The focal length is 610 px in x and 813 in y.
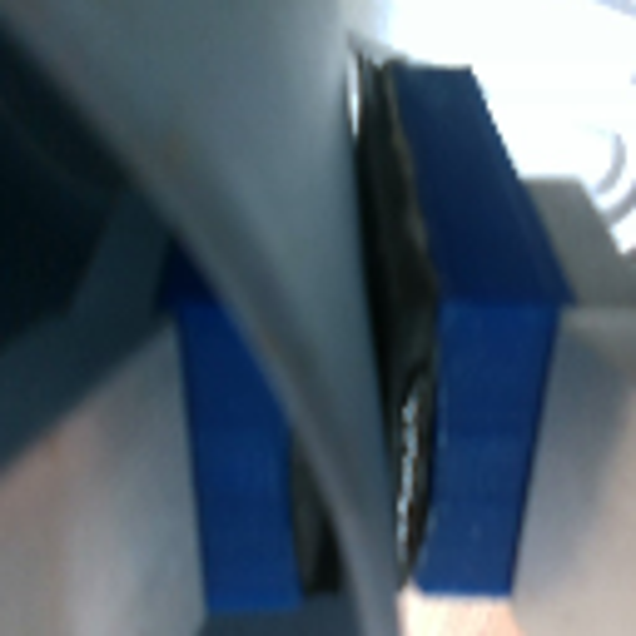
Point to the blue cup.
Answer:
(484, 350)

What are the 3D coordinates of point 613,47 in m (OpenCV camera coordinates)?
(0.113, -0.077, 0.237)

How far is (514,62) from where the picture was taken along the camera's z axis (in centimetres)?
24.0

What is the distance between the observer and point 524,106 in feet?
0.81

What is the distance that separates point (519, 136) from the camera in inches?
9.88

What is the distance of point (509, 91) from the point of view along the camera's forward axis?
0.24 m

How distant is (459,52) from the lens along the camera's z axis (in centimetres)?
23.9

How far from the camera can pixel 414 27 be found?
23.5cm

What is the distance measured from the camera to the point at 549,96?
0.24m

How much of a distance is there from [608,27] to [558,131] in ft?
0.11

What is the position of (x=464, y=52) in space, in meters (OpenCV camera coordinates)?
(0.056, -0.076, 0.239)

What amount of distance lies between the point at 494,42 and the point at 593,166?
0.06 metres

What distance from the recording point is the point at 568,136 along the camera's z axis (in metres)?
0.25
